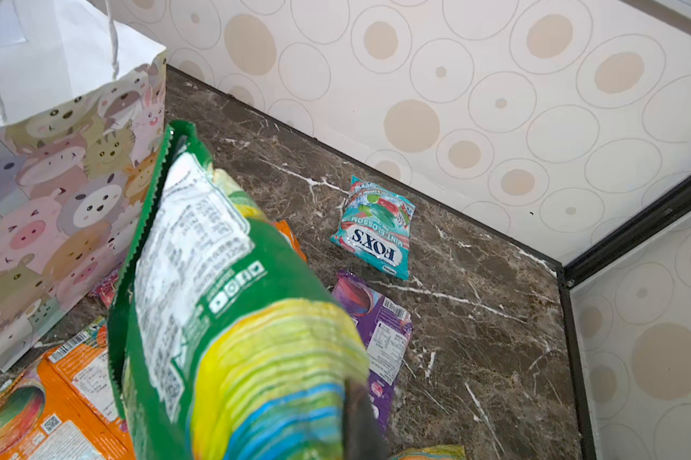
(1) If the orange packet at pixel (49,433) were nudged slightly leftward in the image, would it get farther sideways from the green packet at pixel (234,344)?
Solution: yes
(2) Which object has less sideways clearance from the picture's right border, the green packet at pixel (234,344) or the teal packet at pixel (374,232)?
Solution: the teal packet
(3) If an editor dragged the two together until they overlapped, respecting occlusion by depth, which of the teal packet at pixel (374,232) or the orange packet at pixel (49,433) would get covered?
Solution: the teal packet
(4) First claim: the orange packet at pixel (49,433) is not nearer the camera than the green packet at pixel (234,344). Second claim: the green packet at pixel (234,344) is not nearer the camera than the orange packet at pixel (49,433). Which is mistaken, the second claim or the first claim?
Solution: the second claim
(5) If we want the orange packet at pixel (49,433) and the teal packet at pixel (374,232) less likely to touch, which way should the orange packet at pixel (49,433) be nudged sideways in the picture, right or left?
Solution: left
